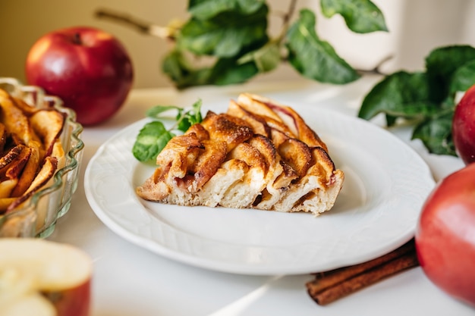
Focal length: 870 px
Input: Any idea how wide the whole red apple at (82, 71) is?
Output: about 7.9 centimeters
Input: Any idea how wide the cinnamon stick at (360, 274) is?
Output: about 1.3 centimeters
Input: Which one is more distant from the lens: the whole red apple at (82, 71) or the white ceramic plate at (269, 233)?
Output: the whole red apple
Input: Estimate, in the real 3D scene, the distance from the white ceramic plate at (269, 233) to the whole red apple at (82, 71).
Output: about 20.7 centimeters
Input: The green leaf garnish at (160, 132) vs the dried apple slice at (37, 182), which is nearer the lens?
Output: the dried apple slice
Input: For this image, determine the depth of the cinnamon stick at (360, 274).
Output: about 48.6 centimeters
